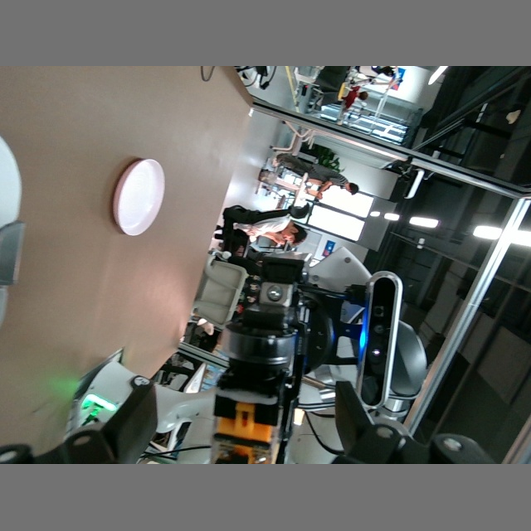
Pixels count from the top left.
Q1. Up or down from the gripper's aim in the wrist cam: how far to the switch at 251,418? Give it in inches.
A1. down: 0.1

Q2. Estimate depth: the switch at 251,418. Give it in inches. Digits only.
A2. 5.6

